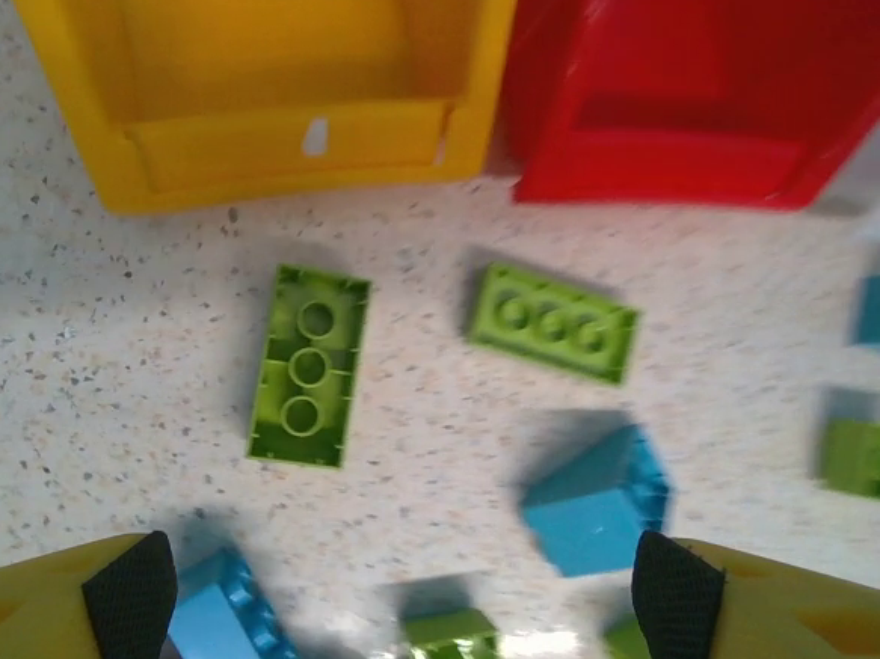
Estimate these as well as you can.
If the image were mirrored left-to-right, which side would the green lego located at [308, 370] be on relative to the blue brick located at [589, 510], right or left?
right

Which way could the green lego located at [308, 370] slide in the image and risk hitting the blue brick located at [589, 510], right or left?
right

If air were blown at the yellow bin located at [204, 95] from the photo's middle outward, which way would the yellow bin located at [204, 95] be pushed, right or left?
left

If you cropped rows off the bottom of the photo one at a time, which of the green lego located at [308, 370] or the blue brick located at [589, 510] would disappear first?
the blue brick

